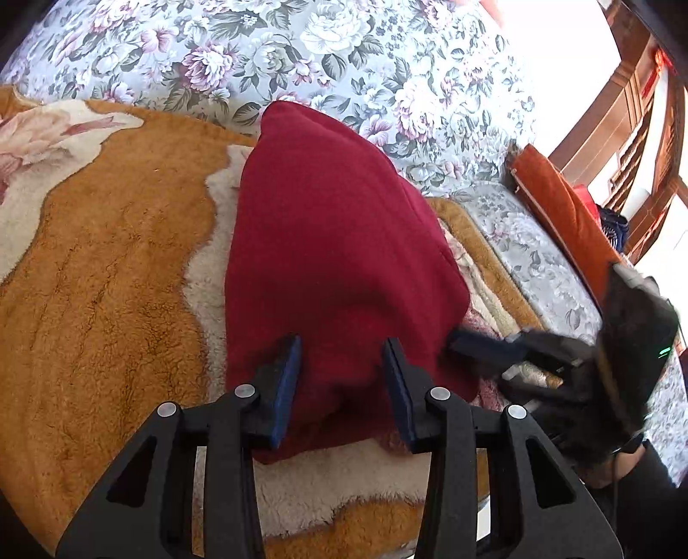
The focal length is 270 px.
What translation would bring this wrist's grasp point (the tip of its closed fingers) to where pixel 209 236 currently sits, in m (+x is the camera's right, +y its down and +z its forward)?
(-0.101, -0.071, 0.054)

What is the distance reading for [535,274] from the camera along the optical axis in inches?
16.28

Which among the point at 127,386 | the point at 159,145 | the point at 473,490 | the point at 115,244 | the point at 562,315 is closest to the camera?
the point at 473,490

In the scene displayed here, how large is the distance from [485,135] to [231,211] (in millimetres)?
607

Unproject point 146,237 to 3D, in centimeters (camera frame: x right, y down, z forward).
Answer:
(-14.6, -3.5, 15.8)

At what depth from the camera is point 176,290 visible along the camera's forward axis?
146 mm

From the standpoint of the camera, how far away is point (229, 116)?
32.0 centimetres

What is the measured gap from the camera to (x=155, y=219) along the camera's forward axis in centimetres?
17.2

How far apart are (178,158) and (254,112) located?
16.1 cm

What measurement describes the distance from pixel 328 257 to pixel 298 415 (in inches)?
2.92

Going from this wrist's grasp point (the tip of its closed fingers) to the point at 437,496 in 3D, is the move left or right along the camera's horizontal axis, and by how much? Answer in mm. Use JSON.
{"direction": "right", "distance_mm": 22}

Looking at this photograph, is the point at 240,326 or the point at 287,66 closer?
the point at 240,326

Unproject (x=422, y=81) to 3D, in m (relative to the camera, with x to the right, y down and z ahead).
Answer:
(0.161, -0.401, 0.395)

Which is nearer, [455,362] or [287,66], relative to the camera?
[455,362]

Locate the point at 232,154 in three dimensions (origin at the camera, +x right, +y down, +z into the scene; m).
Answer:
(-0.132, -0.158, 0.277)

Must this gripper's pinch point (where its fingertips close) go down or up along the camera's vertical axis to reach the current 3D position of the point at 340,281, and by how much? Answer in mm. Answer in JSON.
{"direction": "up", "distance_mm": 36}

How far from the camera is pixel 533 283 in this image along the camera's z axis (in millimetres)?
404

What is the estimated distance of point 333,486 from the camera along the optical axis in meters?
0.116

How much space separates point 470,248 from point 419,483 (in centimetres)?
43.0

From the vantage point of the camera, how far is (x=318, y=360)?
112 millimetres

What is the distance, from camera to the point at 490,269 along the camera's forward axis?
0.428 metres

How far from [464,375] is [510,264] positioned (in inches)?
15.07

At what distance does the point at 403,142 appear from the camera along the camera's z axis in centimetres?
44.5

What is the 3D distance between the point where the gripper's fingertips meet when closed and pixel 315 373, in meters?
0.024

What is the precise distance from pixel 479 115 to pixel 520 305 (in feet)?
1.452

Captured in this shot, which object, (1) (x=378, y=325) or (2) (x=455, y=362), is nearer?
(1) (x=378, y=325)

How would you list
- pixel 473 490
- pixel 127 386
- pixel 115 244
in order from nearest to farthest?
pixel 473 490, pixel 127 386, pixel 115 244
